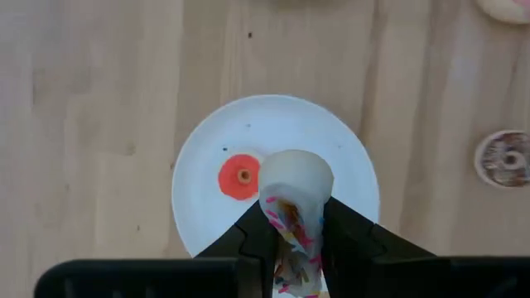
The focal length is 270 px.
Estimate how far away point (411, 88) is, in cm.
24.3
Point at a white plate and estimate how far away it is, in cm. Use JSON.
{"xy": [266, 124], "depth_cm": 25.9}
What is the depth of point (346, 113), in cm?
25.4
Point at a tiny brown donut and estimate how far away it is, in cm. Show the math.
Pixel: (503, 150)
Opposite edges: (502, 131), (502, 187)
Size in the image = 187 - 131 = 56 px
Physical size ≈ 5.0 cm
Distance = focal length * physical size / size in the image = 270 * 5.0 / 56 = 24.1 cm
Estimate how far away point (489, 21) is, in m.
0.23
